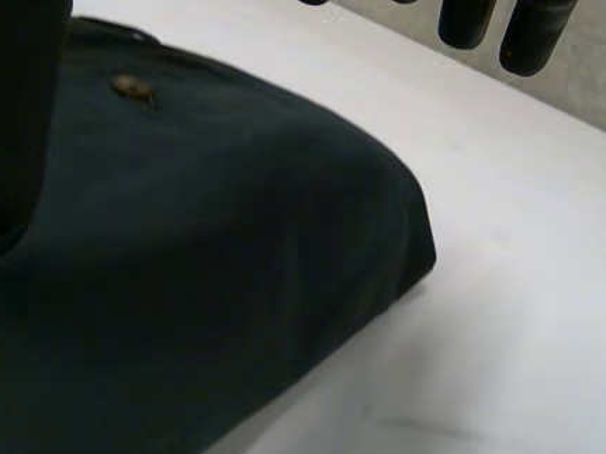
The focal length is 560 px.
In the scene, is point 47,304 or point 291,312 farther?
point 291,312

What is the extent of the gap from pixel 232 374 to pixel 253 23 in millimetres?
465

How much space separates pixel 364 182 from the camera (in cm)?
22.3

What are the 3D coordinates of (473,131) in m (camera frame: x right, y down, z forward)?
(0.147, -0.083, 0.478)

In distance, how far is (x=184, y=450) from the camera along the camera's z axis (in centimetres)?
16.9

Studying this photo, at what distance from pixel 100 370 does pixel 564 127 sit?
558 millimetres

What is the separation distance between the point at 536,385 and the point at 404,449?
79mm

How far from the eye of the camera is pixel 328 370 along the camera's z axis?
222 millimetres

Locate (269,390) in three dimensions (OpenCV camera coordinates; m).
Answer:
(-0.012, 0.057, 0.197)

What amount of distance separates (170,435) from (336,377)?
8.1 centimetres

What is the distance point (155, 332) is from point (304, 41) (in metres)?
0.462

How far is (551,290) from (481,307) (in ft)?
0.185

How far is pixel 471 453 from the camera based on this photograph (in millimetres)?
209

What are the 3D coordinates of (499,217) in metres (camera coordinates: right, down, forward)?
(0.128, -0.007, 0.363)

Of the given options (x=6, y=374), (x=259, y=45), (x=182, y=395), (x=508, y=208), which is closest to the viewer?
(x=6, y=374)

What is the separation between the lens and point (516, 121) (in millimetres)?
536

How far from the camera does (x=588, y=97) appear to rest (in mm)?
602

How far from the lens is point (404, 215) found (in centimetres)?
22.8

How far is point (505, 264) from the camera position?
31.7 centimetres

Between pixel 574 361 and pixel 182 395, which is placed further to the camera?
pixel 574 361

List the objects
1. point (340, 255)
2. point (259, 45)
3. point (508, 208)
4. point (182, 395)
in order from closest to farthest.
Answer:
point (182, 395) < point (340, 255) < point (508, 208) < point (259, 45)

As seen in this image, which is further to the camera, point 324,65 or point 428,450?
point 324,65

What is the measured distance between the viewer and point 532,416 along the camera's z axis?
23.2 cm
